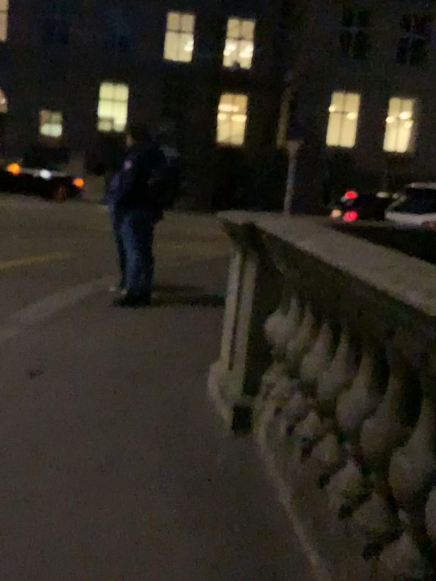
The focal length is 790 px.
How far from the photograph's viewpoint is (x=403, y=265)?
224 centimetres

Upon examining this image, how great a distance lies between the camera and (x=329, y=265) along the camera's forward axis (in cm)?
253

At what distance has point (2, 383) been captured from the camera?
4.43 metres

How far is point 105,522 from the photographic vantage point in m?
2.84

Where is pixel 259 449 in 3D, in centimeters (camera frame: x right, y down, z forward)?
(19, 74, 365)

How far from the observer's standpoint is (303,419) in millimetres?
3109

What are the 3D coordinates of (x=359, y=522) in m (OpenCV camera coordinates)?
(0.43, 0.71, 2.43)

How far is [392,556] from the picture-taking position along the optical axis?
216cm

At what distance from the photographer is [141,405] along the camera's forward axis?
14.0ft

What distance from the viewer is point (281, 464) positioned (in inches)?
129

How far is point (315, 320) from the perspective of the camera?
3106mm
